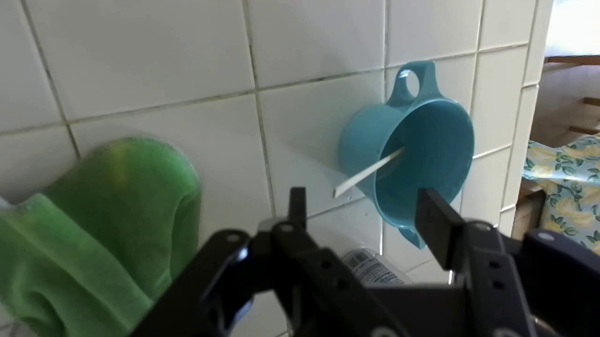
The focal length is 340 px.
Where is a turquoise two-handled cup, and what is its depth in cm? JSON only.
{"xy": [433, 150], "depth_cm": 27.8}
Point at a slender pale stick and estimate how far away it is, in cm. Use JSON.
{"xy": [369, 172], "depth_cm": 22.9}
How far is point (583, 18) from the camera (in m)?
2.040
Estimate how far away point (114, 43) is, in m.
0.186
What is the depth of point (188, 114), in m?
0.216
